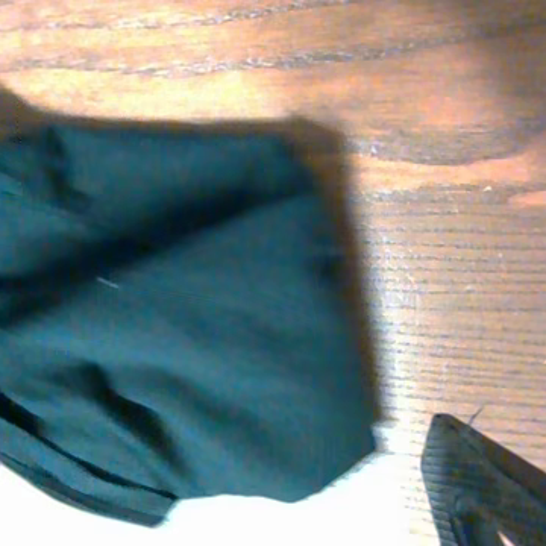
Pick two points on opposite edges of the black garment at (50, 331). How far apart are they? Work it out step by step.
Physical size ≈ 16.5 cm
Opposite edges: (48, 490), (54, 128)
Size in the image = √((54 − 48)² + (490 − 128)²) = 362 px
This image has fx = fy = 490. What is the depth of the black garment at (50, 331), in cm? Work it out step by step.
Depth = focal length × physical size / size in the image = 490 × 16.5 / 362 = 22.3 cm
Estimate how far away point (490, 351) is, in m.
0.179
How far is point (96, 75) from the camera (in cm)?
19.1
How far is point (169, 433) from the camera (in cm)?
20.9
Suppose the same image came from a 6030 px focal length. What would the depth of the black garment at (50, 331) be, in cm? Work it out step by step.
Depth = focal length × physical size / size in the image = 6030 × 16.5 / 362 = 274.8 cm
